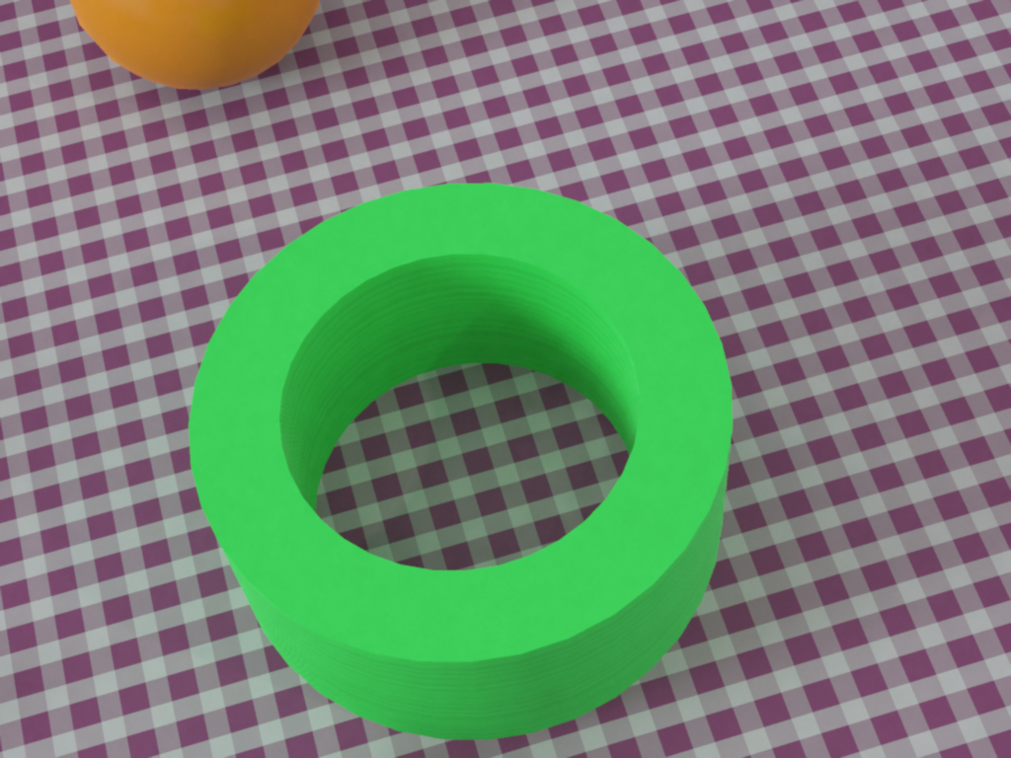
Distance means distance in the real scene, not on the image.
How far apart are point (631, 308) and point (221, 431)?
91 millimetres

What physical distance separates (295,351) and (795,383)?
123 mm

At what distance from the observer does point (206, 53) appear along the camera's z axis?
440mm

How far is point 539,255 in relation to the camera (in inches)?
15.13

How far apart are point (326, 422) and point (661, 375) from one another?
86mm

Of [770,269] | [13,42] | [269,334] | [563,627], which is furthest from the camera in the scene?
[13,42]

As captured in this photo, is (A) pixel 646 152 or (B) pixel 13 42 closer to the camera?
(A) pixel 646 152

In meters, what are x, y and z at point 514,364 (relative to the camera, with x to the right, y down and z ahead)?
(0.002, -0.003, 0.426)

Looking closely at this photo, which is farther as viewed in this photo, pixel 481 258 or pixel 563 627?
pixel 481 258

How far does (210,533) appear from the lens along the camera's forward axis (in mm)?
409

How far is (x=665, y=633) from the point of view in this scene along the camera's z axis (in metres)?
0.376

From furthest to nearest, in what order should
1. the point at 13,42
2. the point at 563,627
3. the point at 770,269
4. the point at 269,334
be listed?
the point at 13,42 > the point at 770,269 > the point at 269,334 > the point at 563,627

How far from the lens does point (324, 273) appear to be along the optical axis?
1.264ft

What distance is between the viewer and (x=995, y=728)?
0.374 metres

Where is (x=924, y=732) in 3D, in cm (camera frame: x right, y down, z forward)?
(9.0, 7.6, 37.5)

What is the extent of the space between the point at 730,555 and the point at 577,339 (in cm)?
6.0

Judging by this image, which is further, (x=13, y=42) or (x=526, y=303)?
(x=13, y=42)

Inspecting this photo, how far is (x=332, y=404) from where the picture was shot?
40.6 centimetres

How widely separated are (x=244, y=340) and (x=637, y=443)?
0.290 ft

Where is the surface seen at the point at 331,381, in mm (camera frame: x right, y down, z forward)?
(-40, 1, 400)

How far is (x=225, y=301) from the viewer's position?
1.447 ft

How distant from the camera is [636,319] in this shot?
0.374m

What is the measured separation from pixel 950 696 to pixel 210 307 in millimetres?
201
